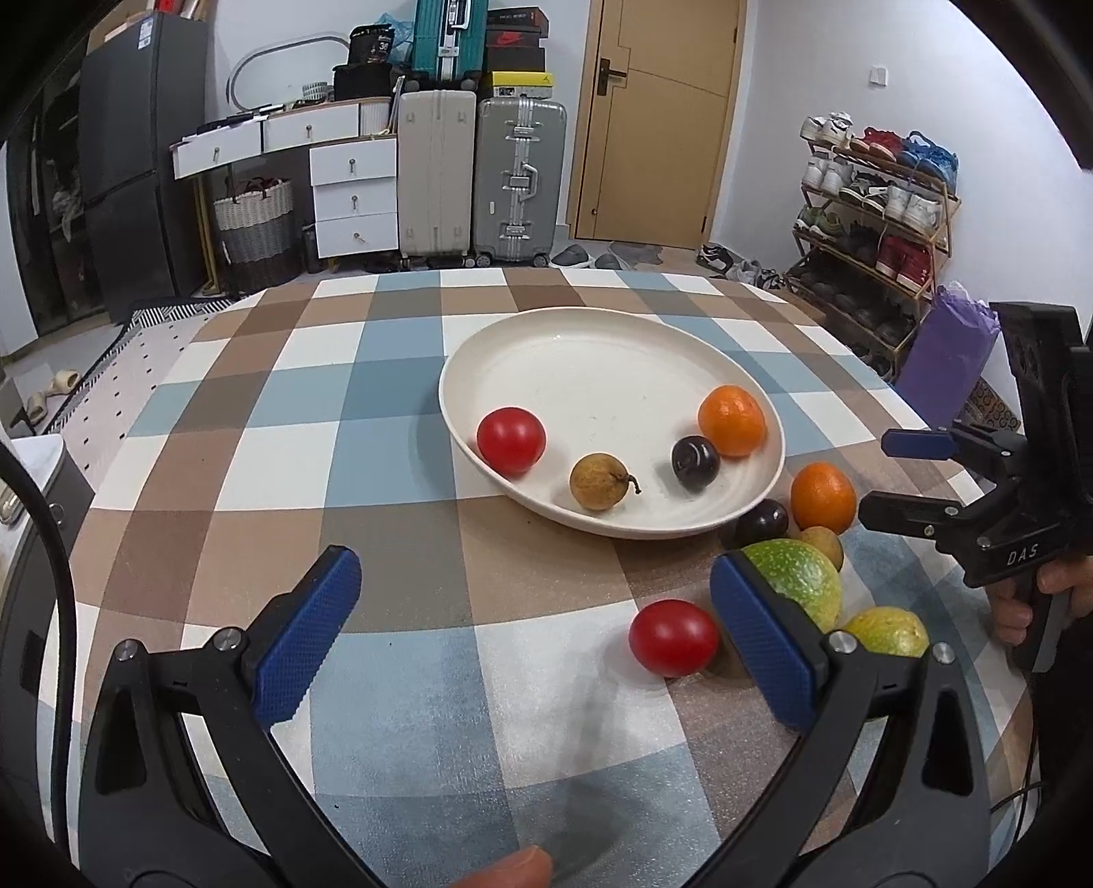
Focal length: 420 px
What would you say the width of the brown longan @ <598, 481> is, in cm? 2.9 cm
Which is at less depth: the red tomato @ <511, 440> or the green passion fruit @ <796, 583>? The green passion fruit
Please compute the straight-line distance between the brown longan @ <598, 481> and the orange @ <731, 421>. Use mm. 99 mm
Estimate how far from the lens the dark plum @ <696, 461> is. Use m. 0.216 m
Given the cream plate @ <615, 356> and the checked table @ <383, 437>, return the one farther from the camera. The cream plate
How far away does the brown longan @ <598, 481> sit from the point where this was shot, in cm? 19.9 cm
